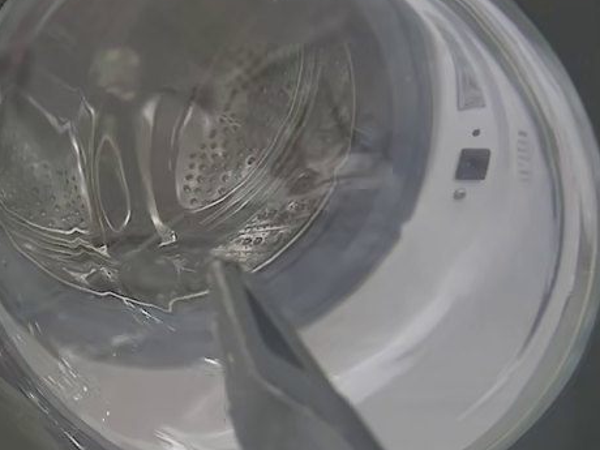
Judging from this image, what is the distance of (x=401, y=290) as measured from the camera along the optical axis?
1.779 feet

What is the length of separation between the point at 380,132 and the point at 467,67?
0.220ft

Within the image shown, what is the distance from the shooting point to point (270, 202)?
0.508 metres

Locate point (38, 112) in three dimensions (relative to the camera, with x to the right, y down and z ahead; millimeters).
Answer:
(-176, -79, 417)

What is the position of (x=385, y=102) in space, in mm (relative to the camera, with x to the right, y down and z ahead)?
(55, -84, 478)

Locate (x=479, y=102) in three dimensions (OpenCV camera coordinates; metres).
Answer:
(0.116, -0.083, 0.493)

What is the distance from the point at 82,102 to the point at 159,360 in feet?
0.644

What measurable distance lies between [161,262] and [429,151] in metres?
0.208

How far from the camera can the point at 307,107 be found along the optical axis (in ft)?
1.577

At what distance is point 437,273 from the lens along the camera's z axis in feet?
1.770

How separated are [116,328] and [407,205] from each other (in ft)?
0.766

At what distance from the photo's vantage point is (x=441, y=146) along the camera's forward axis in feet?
1.649

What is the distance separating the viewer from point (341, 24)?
1.464 ft

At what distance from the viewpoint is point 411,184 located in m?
0.506

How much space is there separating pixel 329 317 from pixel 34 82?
290 mm

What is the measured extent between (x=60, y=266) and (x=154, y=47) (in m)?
0.176

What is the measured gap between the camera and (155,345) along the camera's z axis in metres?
0.481

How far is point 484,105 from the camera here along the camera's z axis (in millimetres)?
495
